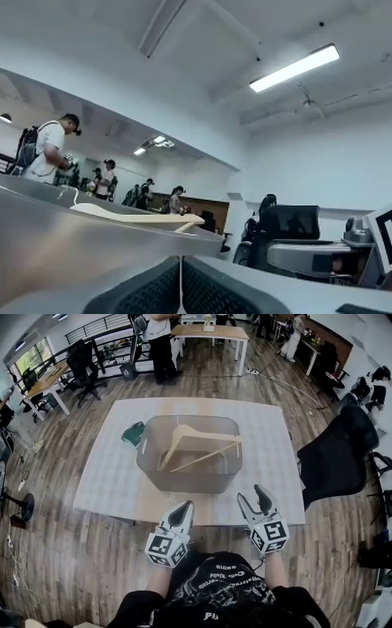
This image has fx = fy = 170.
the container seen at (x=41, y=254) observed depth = 0.1m
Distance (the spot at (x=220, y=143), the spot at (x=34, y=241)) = 3.9m
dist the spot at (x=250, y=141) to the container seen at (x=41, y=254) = 4.6m
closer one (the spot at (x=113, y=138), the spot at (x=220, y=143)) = The spot at (x=220, y=143)
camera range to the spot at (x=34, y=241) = 0.1m
